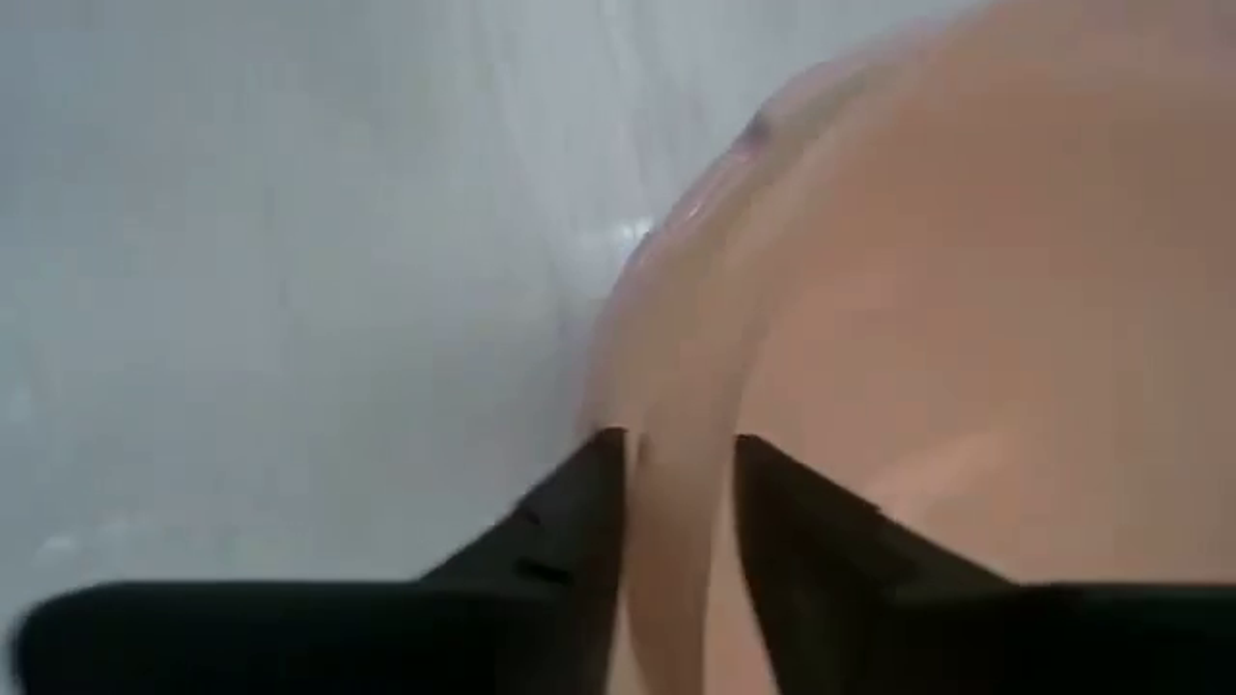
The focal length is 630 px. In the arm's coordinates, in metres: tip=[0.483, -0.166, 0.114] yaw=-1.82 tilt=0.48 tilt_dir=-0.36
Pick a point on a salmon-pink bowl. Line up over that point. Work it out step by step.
Salmon-pink bowl: pixel (966, 290)
Going straight down, the gripper lands at: (653, 445)
Error right in the picture ≈ 0.067 m
Error up in the picture ≈ 0.036 m
Picture right, in the arm's axes = (cos(yaw), sin(yaw)) = (cos(-1.82), sin(-1.82)) = (-0.247, -0.969)
Picture up, in the arm's axes = (-sin(yaw), cos(yaw)) = (0.969, -0.247)
Move = error right × picture right + error up × picture up = 0.067 × (-0.247, -0.969) + 0.036 × (0.969, -0.247) = (0.018, -0.074) m
New position = tip + move = (0.483, -0.166) + (0.018, -0.074) = (0.501, -0.240) m
Length of the move = √(0.018² + (-0.074)²) = 0.076 m
Lined up before moving (within 0.02 m)? 0.076 ≥ 0.02, so no
